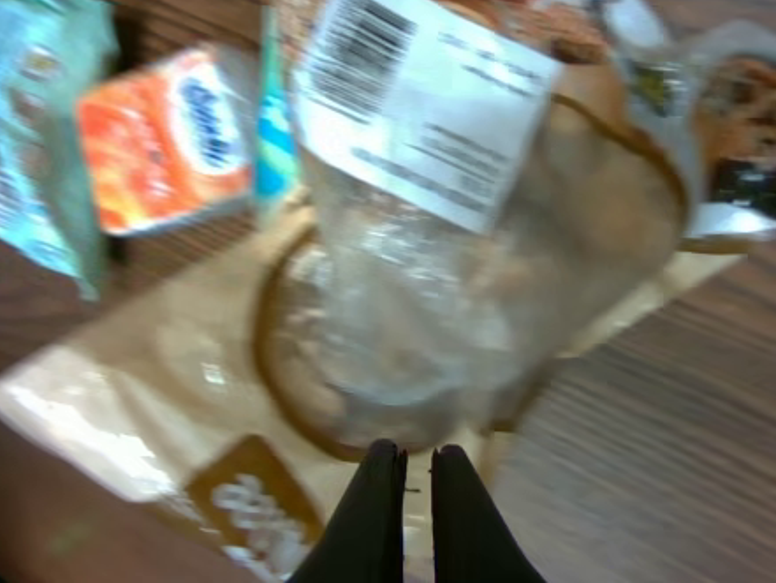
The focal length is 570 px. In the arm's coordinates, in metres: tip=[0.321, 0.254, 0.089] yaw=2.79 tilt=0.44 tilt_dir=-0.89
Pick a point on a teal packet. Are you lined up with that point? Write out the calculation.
Teal packet: pixel (34, 39)
Going straight down, the gripper lands at: (546, 316)
Error right in the image ≈ -0.187 m
Error up in the image ≈ 0.090 m
Image right, in the arm's axes = (cos(yaw), sin(yaw)) = (cos(2.79), sin(2.79)) = (-0.939, 0.344)
Image up, in the arm's axes = (-sin(yaw), cos(yaw)) = (-0.344, -0.939)
Move = error right * image right + error up * image up = -0.187 * (-0.939, 0.344) + 0.090 * (-0.344, -0.939) = (0.145, -0.149) m
New position = tip + move = (0.321, 0.254) + (0.145, -0.149) = (0.466, 0.105) m
Length of the move = sqrt(0.145^2 + (-0.149)^2) = 0.208 m
Lined up (within 0.02 m)? 0.208 >= 0.02, so no
